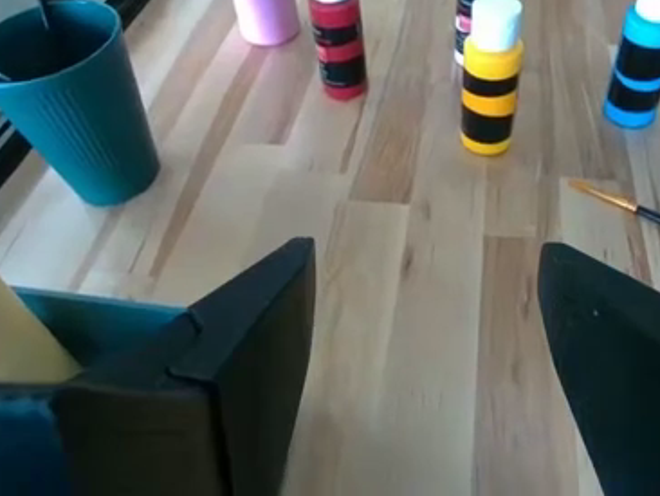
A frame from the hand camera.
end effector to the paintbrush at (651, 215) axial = 8 inches
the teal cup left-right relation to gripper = Left
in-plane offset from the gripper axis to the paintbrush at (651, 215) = Right: 6 inches, down: 3 inches
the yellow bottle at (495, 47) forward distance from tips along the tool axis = 9 inches
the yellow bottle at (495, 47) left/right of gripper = Right
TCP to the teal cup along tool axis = 8 inches
